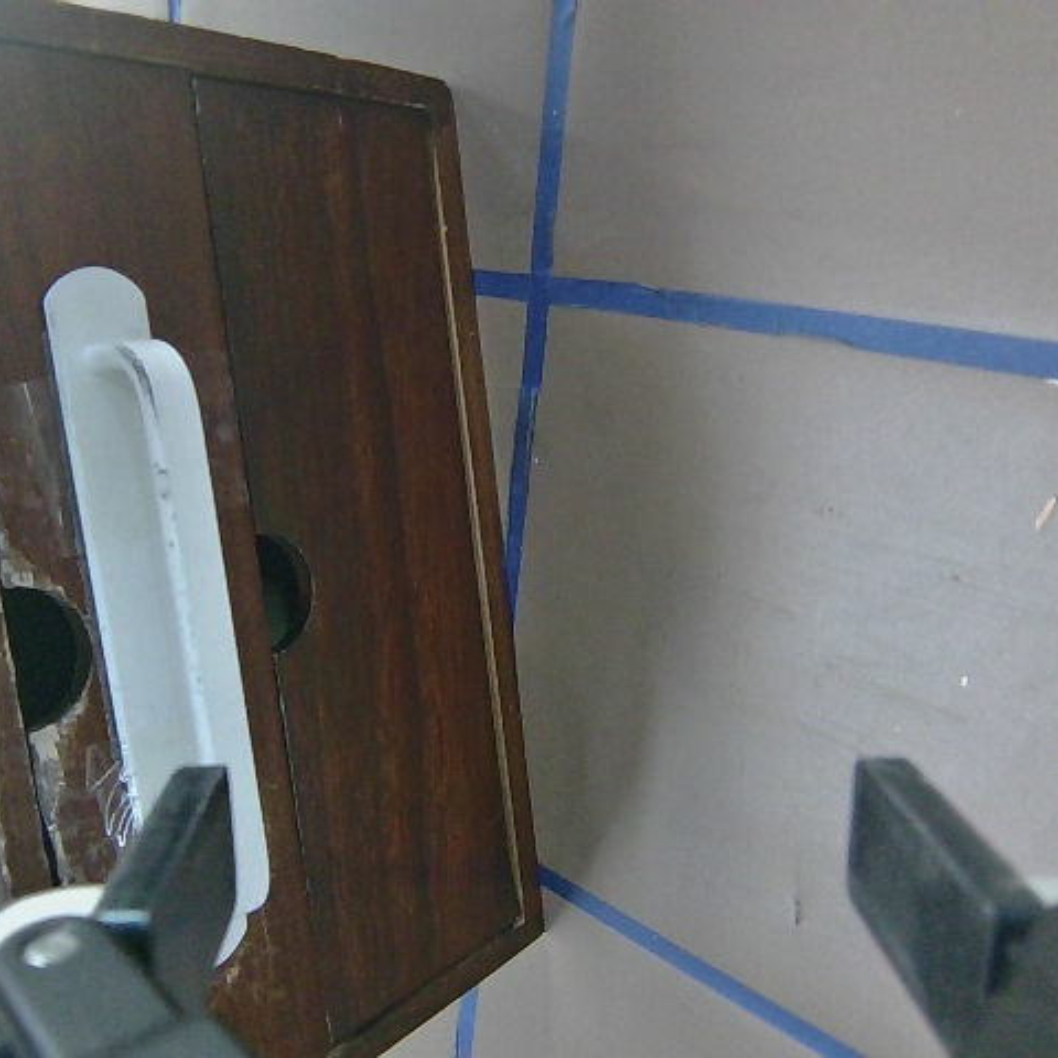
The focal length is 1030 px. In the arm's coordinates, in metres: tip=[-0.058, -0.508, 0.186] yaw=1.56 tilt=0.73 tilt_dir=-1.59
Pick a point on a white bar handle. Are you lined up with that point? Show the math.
White bar handle: at (164, 618)
Where the gripper would land if lowered vertically: (949, 560)
Error right in the image ≈ -0.150 m
Error up in the image ≈ -0.009 m
Image right, in the arm's axes = (cos(yaw), sin(yaw)) = (cos(1.56), sin(1.56)) = (0.011, 1.000)
Image up, in the arm's axes = (-sin(yaw), cos(yaw)) = (-1.000, 0.011)
Move = error right × image right + error up × image up = -0.150 × (0.011, 1.000) + (-0.009) × (-1.000, 0.011) = (0.007, -0.150) m
Target = tip + move = (-0.058, -0.508) + (0.007, -0.150) = (-0.051, -0.658) m
Distance to move = √(0.007² + (-0.150)²) = 0.150 m
Lined up (within 0.02 m)? 0.150 ≥ 0.02, so no
